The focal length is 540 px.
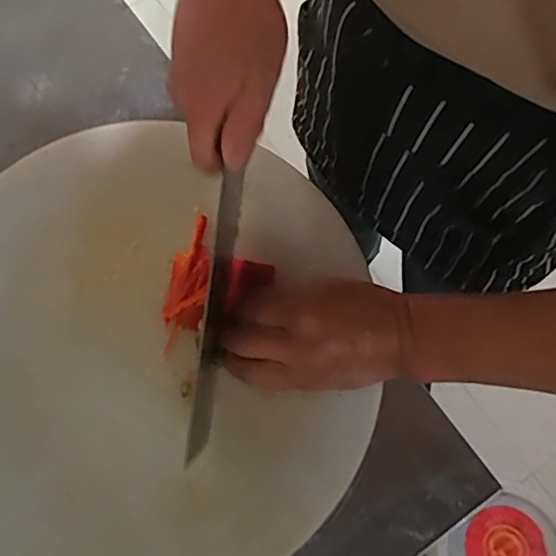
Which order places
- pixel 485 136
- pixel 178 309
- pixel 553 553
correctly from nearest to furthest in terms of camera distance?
pixel 485 136, pixel 178 309, pixel 553 553

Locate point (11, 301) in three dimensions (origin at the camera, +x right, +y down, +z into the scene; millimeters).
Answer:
(-220, 19, 437)

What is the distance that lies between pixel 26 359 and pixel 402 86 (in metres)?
0.352

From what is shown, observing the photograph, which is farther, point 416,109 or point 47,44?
point 47,44

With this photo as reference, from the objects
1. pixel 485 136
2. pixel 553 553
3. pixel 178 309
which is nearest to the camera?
pixel 485 136

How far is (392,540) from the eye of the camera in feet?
1.328

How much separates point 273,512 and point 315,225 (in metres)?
0.220

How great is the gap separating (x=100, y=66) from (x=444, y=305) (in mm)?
378

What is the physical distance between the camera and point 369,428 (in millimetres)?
401

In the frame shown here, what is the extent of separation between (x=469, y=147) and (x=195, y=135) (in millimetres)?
191

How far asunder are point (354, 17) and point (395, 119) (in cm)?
7.7

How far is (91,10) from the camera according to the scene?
0.511 m

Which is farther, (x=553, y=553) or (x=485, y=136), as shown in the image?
(x=553, y=553)

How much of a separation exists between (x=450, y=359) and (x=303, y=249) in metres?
0.154

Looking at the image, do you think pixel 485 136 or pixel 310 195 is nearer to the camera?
pixel 485 136

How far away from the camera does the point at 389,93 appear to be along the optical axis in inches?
14.88

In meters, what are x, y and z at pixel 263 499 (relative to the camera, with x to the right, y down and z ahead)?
(-0.011, 0.157, 0.392)

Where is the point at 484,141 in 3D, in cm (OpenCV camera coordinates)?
(13.9, -9.2, 37.1)

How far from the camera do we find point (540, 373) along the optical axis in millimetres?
321

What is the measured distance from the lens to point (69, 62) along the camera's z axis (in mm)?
500

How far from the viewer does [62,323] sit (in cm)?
44.0

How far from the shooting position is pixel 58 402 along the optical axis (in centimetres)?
42.2

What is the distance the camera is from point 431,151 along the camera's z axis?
0.399 metres
